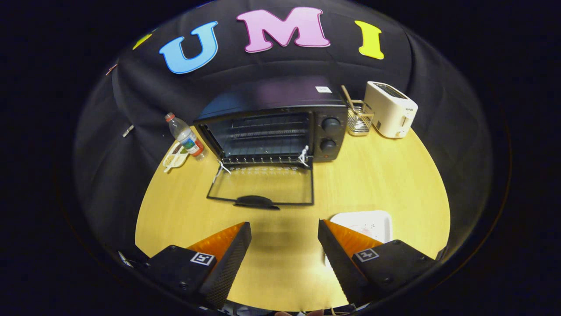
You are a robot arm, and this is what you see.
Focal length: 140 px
> please estimate depth for the tabletop at (385, 175)
Give it in mm.
312mm
> Depth to the white tray at (366, 221), please. Give it in mm.
249mm
> the depth at the small dish at (173, 157), in mm?
465mm
